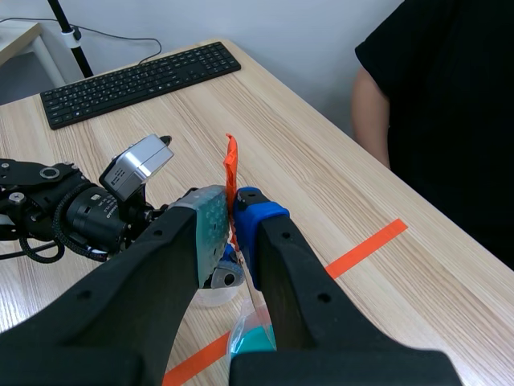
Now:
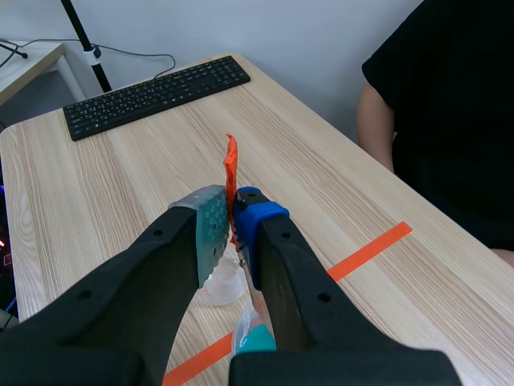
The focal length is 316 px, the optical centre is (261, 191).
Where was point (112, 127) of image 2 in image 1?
[95, 115]
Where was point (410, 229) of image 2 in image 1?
[406, 227]
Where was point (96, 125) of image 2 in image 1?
[77, 113]
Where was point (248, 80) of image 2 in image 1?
[239, 68]
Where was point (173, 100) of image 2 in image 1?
[160, 87]
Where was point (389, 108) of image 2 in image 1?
[384, 98]
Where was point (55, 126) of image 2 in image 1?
[31, 113]
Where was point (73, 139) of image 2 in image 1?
[52, 128]
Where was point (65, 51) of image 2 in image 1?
[42, 31]
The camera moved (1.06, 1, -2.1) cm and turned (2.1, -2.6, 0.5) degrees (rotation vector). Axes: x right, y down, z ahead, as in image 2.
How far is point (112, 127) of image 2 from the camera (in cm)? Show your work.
In image 1: (95, 115)
Lens distortion: small
Corrected for the turn = (95, 115) rotated by (-2.1, 2.6, -0.5) degrees = (114, 130)
Parallax in y = 130 − 127 = 3 px, too small to triangulate
Estimated depth ≈ 66.7 cm
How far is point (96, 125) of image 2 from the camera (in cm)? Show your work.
In image 1: (77, 113)
Lens distortion: small
Corrected for the turn = (77, 113) rotated by (-2.1, 2.6, -0.5) degrees = (97, 128)
Parallax in y = 128 − 125 = 3 px, too small to triangulate
Estimated depth ≈ 65.7 cm
